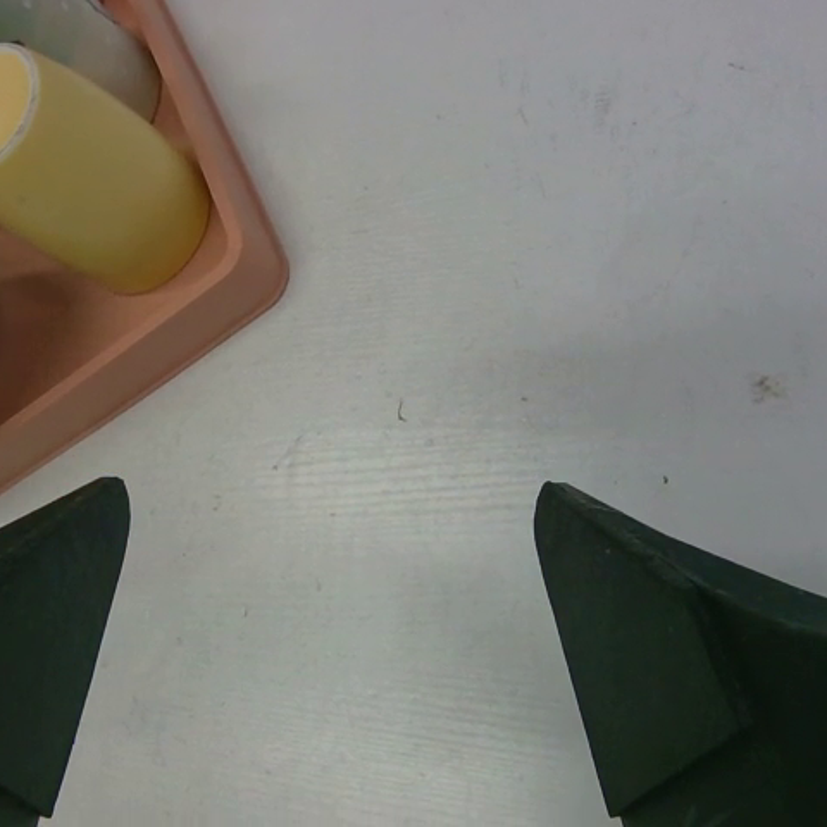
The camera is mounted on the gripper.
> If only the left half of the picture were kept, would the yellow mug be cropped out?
no
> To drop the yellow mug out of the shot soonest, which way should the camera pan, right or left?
right
